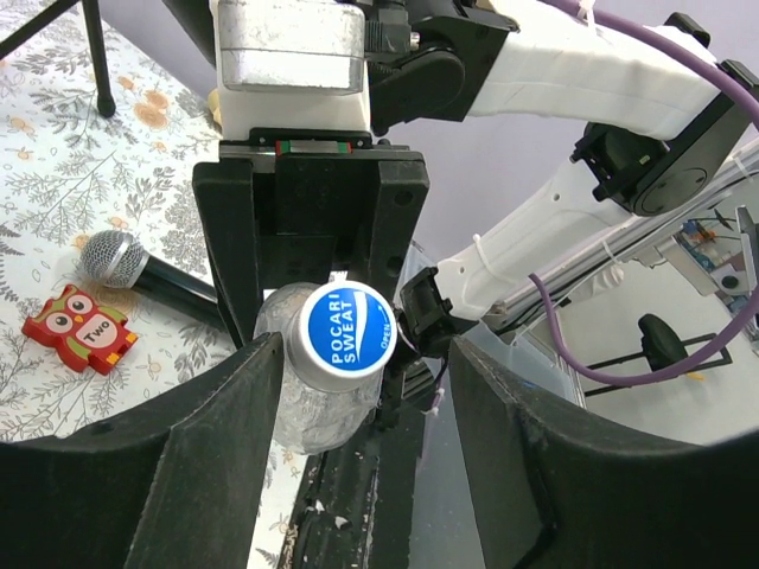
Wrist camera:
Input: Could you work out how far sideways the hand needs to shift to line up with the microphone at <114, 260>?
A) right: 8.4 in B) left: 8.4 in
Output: B)
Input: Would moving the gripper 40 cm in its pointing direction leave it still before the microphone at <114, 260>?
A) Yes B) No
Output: B)
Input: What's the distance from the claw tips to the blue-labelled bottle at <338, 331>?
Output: 0.8 in.
